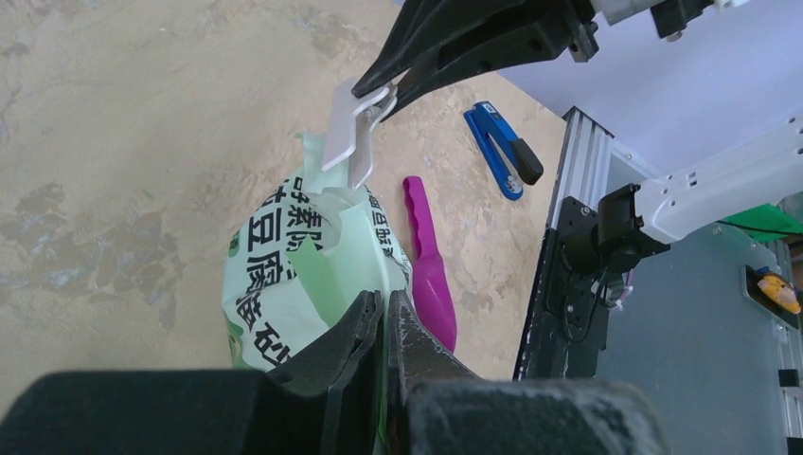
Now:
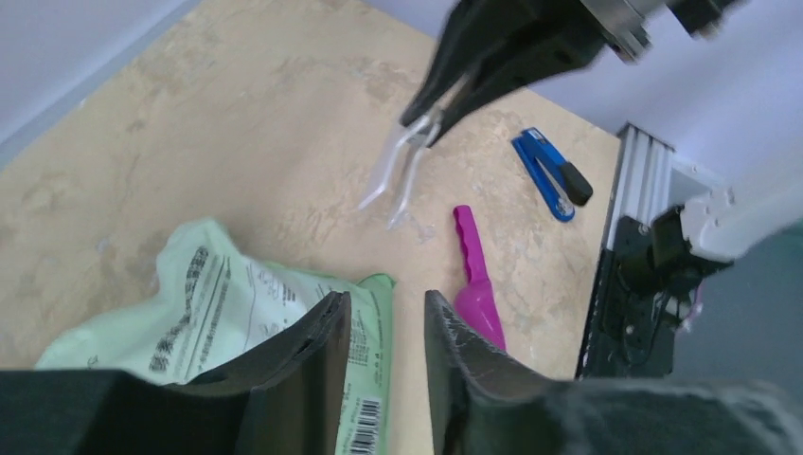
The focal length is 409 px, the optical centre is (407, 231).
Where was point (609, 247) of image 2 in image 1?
[553, 227]
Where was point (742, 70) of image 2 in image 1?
[682, 63]
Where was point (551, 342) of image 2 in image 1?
[497, 320]
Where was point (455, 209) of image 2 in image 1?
[406, 179]
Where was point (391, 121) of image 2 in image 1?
[339, 81]
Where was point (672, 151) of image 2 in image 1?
[612, 137]
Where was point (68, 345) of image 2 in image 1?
out of view
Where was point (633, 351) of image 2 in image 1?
[573, 328]
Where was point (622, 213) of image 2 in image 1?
[566, 194]
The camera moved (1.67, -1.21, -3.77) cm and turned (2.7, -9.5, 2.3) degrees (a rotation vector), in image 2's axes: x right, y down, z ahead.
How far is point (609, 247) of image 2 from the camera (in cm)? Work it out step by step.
Same point in image 1: (553, 227)
Lens distortion: small
Corrected for the turn = (553, 227) rotated by (-2.7, 9.5, -2.3) degrees = (635, 239)
Shift in x = 635 - 609 = 26 px
Pixels from centre = 635 - 407 = 228 px
Depth = (focal length * move right - pixels from centre * move ahead) / shift = (409 * 1.67 - 228 * (-3.77)) / 26 = (683.03 - (-859.56)) / 26 = 1542.59 / 26 = 59.3 cm
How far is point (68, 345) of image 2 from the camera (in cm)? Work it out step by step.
Same point in image 1: out of view, so can't triangulate
Estimated depth ~ 29.5 cm
